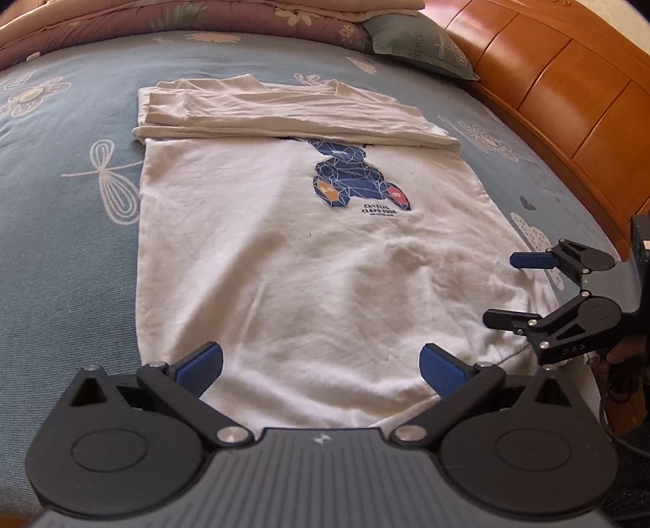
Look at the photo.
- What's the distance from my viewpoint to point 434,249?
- About 25.7 cm
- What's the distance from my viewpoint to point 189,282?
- About 17.3 cm
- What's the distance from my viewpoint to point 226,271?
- About 18.3 cm
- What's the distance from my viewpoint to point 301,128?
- About 31.9 cm
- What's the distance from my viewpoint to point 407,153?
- About 36.5 cm
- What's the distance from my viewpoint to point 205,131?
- About 26.8 cm
